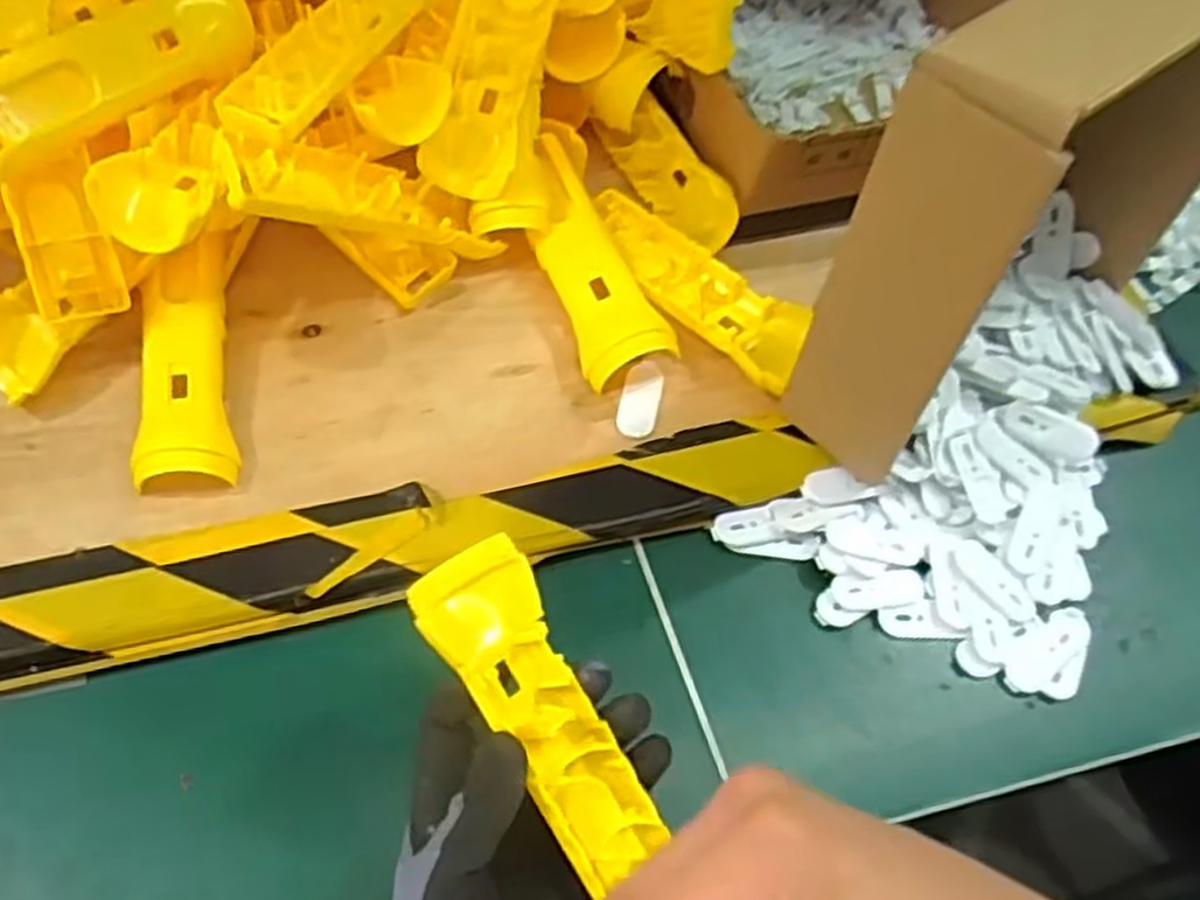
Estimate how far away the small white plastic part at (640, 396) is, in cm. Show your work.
Edge pixels: (649, 360), (631, 441)
Actual size: about 4.4 cm
Apparent size = sqrt((649 - 631)^2 + (441 - 360)^2) = 83 px
Focal length: about 890 px
Distance = focal length * actual size / apparent size = 890 * 4.4 / 83 = 47.2 cm
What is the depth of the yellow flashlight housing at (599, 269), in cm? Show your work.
Edge pixels: (542, 132), (658, 354)
Actual size: about 13.9 cm
Apparent size = sqrt((658 - 542)^2 + (354 - 132)^2) = 250 px
Distance = focal length * actual size / apparent size = 890 * 13.9 / 250 = 49.5 cm
